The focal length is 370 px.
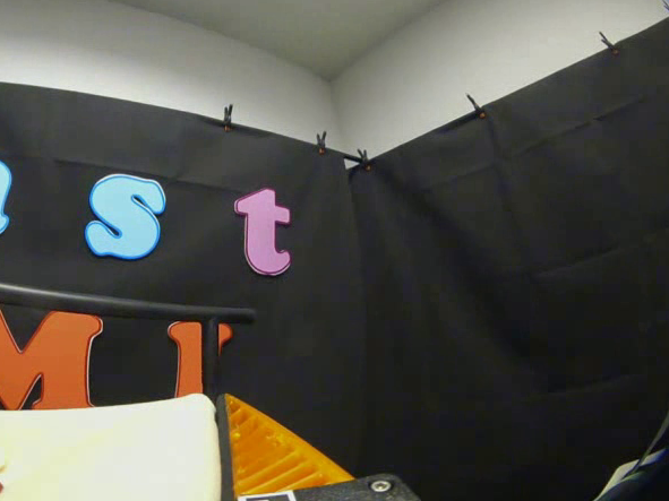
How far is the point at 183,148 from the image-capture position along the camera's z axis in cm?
91.8

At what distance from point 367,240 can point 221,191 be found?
55.3 cm

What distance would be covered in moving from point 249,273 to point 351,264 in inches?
14.86

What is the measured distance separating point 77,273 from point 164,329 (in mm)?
253

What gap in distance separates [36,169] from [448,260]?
46.21 inches

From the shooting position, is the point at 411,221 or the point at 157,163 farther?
the point at 411,221

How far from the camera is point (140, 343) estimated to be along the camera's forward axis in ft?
2.296

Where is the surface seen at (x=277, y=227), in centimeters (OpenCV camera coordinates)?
(-16.4, -7.5, 104.2)

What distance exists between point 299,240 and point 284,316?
0.264 meters

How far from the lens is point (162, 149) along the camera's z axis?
87.3 cm

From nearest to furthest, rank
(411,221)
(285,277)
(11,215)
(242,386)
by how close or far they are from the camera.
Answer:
1. (11,215)
2. (242,386)
3. (285,277)
4. (411,221)

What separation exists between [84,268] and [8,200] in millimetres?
271

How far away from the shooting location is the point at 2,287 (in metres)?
0.172

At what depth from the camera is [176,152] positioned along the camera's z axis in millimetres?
898

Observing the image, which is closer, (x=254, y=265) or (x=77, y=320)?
(x=77, y=320)

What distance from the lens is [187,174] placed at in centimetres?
89.7

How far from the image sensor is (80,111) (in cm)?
73.6

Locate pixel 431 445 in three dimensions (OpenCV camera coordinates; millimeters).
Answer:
(345, 630, 902)

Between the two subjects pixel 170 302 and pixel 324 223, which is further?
pixel 324 223

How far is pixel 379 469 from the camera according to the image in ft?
3.109

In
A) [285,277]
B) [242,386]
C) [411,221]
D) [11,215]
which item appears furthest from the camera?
[411,221]

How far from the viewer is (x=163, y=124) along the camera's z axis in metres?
0.897

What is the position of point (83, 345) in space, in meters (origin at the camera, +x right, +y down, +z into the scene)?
(-0.517, 0.249, 0.612)
